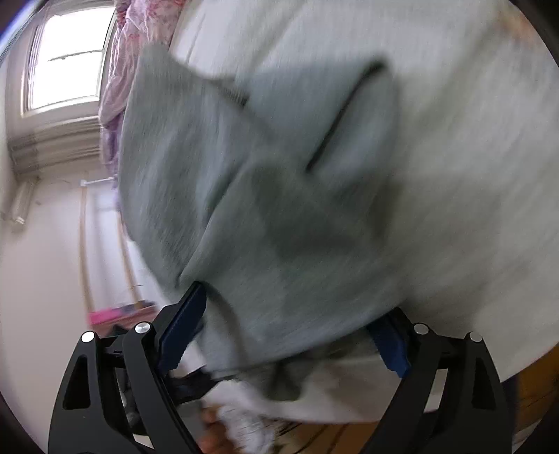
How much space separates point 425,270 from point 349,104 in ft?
0.284

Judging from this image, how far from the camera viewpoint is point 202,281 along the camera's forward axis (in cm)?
11.6

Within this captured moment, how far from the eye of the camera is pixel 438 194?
0.069 metres

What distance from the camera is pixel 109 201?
220.5 cm

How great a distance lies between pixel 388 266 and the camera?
90 millimetres

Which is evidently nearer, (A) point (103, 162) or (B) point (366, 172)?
(B) point (366, 172)

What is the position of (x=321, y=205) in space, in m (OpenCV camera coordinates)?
(0.019, -0.009, 0.093)

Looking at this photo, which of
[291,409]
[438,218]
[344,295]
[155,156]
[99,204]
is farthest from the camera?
[99,204]

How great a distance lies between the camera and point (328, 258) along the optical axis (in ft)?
0.311

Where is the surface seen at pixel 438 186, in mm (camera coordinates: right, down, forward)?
(65, -16, 68)

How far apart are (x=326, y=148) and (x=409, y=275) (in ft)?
0.252

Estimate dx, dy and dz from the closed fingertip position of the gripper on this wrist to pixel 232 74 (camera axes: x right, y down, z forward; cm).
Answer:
(-4.3, -17.4, 2.7)

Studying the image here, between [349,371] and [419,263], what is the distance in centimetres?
9.8

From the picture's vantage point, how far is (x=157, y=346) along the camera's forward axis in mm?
65

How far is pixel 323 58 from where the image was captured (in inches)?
3.64

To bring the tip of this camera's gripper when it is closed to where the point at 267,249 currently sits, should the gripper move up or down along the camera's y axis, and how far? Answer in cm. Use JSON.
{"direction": "up", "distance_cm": 2.5}

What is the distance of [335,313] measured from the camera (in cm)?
9.3

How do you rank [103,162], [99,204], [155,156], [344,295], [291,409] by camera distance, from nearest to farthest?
[344,295], [155,156], [291,409], [103,162], [99,204]

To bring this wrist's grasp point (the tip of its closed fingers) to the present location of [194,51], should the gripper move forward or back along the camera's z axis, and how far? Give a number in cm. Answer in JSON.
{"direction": "forward", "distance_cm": 9.0}

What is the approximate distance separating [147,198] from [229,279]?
8.0cm

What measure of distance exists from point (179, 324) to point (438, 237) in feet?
0.395

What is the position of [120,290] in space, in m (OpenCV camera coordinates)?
(-1.538, 0.625, 1.618)

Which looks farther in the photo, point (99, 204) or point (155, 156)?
point (99, 204)

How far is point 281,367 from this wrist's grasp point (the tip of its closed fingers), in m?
0.072

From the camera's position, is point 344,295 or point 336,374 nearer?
point 344,295

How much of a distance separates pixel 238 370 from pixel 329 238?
0.115 m

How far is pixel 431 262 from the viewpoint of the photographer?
0.248 feet
